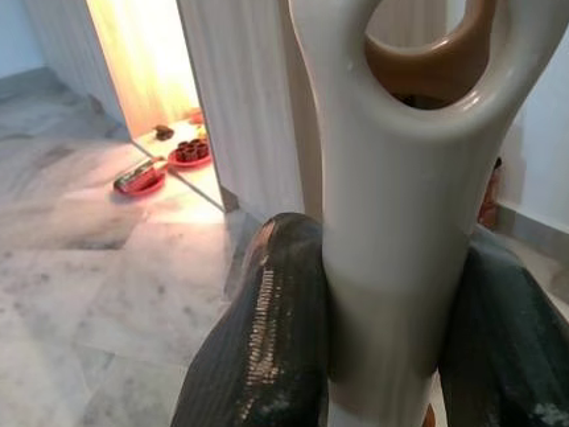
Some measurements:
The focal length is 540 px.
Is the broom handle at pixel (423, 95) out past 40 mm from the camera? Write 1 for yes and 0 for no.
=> 1
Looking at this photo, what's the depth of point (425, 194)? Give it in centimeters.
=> 6.3 cm
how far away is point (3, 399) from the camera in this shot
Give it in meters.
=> 1.066 m
